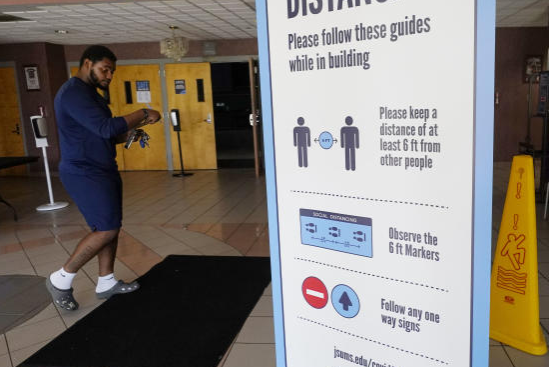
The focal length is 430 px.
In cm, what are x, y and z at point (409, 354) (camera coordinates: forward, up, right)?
(131, -53, 42)

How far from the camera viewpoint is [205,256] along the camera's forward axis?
4.14 meters

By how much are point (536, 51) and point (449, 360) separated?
8337 mm

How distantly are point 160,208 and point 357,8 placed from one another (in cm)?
539

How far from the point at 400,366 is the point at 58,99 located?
262 centimetres

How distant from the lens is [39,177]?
950 centimetres

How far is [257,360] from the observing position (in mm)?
2456

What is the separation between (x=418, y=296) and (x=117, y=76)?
359 inches

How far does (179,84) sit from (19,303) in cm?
645

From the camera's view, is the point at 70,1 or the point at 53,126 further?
the point at 53,126

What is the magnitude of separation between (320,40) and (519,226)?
1.66 meters

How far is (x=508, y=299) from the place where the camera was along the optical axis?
2.32 metres

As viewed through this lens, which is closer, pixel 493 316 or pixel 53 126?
pixel 493 316

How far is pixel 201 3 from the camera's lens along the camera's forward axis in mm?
5421

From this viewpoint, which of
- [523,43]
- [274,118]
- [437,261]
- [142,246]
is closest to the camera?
[437,261]

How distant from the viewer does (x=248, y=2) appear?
5437 millimetres

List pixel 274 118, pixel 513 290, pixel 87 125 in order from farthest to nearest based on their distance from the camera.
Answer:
1. pixel 87 125
2. pixel 513 290
3. pixel 274 118

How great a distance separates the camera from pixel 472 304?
44.8 inches

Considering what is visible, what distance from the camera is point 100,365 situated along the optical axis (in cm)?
255

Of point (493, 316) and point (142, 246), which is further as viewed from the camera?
point (142, 246)

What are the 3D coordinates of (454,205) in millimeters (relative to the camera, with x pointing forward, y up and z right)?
(1120, -60, 491)

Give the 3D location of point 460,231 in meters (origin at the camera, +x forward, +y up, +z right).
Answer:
(1.12, -0.13, 0.51)

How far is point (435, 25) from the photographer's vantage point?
3.51 ft
